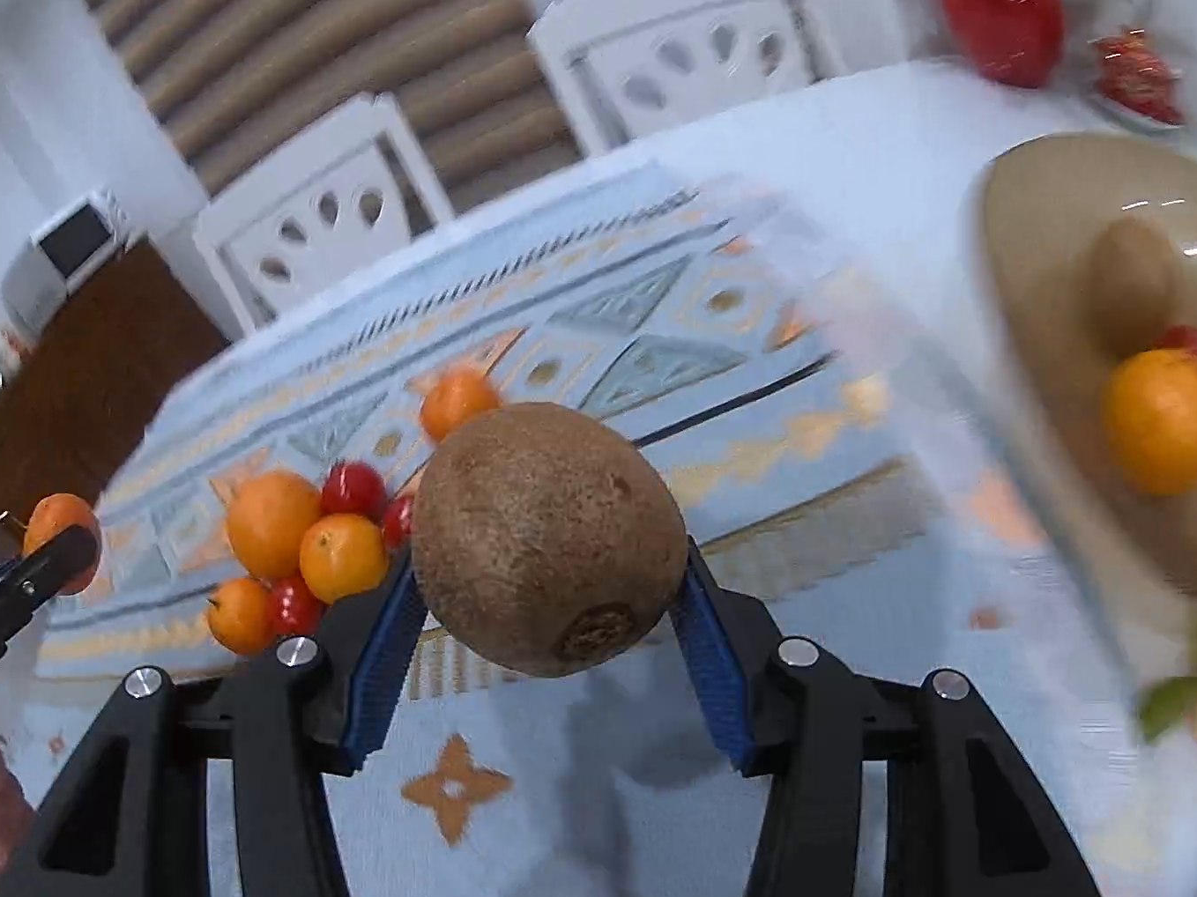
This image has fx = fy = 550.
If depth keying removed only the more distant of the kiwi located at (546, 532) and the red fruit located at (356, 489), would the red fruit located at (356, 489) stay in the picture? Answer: no
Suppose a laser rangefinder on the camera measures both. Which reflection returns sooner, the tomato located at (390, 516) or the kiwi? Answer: the kiwi
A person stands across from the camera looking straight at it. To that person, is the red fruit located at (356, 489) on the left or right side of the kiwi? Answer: right
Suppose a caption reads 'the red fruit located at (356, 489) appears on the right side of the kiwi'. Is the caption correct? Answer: no
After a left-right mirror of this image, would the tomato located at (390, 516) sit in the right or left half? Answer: right
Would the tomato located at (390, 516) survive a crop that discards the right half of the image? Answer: yes
